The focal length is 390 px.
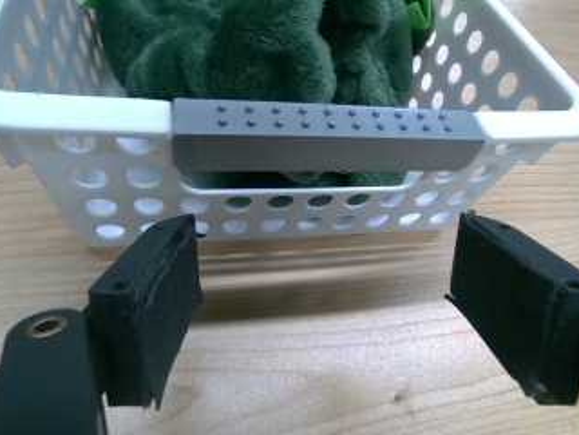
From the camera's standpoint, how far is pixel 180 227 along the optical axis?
0.293 feet

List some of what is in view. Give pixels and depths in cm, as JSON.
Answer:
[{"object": "white basket", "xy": [265, 113], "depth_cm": 9.3}]

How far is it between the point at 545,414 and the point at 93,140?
0.563 feet

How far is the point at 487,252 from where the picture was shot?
0.088 meters

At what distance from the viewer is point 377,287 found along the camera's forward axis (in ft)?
0.521

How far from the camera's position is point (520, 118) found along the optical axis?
0.112m

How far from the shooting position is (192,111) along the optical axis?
0.291ft

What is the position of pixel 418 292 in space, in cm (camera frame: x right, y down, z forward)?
(5.3, 3.1, 16.1)

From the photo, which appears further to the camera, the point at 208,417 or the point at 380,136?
the point at 208,417

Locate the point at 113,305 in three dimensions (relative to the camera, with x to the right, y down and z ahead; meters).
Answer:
(-0.029, 0.014, 0.064)

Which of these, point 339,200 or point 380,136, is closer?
point 380,136

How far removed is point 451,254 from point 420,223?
0.078 ft

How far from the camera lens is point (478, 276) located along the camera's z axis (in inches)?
3.59

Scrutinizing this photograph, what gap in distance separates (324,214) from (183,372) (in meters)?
0.073

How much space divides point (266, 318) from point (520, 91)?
124 millimetres

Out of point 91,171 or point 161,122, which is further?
point 91,171

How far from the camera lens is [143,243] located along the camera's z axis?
8.2 cm

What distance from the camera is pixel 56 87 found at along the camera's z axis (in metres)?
0.134
